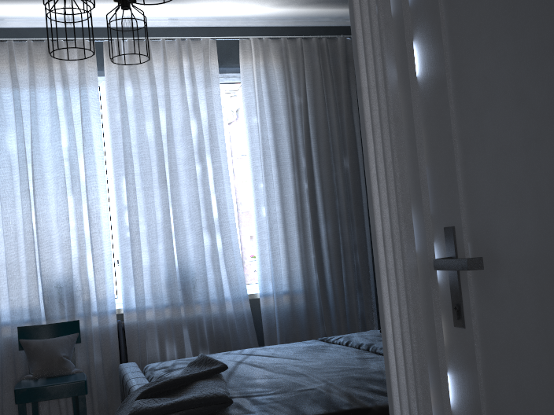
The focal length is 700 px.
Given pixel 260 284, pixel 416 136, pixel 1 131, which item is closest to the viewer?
pixel 416 136

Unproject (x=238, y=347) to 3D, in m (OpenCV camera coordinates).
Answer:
(-0.28, 1.03, 5.12)

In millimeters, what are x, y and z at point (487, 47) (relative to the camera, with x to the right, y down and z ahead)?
(389, -296, 1307)

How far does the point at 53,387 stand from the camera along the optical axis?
4146 mm

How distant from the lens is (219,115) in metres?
5.25

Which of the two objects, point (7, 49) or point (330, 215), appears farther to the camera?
point (330, 215)

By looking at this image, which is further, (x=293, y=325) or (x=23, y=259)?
(x=293, y=325)

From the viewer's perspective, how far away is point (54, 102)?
16.0ft

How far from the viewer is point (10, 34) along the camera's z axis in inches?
200

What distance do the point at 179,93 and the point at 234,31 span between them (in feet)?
2.57

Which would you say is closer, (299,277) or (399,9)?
(399,9)

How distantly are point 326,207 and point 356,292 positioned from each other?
27.4 inches

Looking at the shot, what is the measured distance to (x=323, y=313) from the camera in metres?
5.32

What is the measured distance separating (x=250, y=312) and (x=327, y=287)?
63 centimetres

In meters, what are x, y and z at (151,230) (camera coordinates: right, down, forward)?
(-0.90, 0.17, 4.99)

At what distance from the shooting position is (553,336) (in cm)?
118

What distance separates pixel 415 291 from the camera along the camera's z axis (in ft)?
5.12

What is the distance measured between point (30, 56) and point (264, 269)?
7.42ft

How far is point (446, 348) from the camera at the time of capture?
1505 millimetres

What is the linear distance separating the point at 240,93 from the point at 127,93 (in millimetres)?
1052

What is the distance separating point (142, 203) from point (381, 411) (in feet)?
9.65

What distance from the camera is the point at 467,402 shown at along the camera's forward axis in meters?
1.44

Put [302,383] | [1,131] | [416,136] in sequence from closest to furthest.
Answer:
[416,136], [302,383], [1,131]
